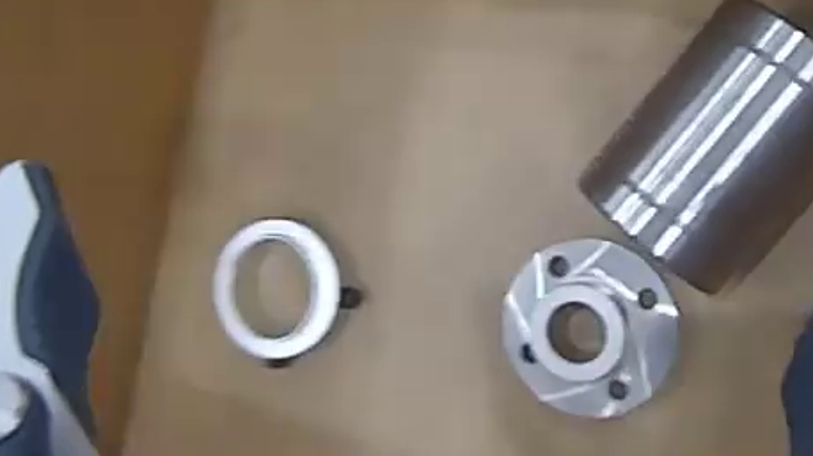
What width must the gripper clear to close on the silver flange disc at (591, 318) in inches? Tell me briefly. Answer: Maybe 2.2 inches.
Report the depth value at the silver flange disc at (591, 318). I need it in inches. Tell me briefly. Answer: About 10.7 inches from the camera.
